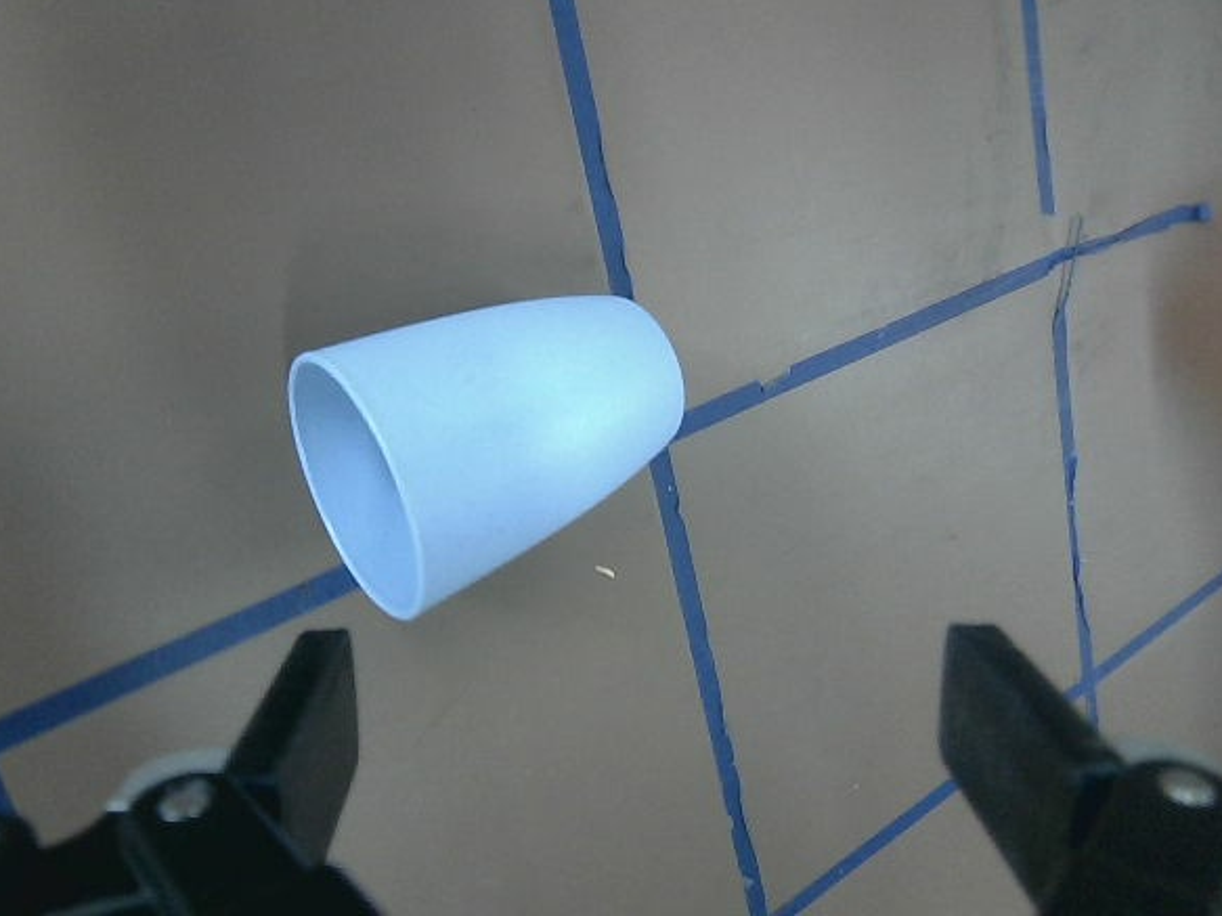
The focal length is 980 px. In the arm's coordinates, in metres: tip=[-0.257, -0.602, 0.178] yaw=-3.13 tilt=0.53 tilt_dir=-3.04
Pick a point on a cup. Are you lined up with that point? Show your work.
Cup: pixel (460, 434)
Where the gripper would land: (428, 512)
Error right in the image ≈ 0.011 m
Error up in the image ≈ 0.018 m
Image right, in the arm's axes = (cos(yaw), sin(yaw)) = (cos(-3.13), sin(-3.13)) = (-1.000, -0.012)
Image up, in the arm's axes = (-sin(yaw), cos(yaw)) = (0.012, -1.000)
Move = error right × image right + error up × image up = 0.011 × (-1.000, -0.012) + 0.018 × (0.012, -1.000) = (-0.011, -0.018) m
Target = tip + move = (-0.257, -0.602) + (-0.011, -0.018) = (-0.268, -0.620) m
Length of the move = √((-0.011)² + (-0.018)²) = 0.021 m
Lined up (within 0.02 m)? 0.021 ≥ 0.02, so no
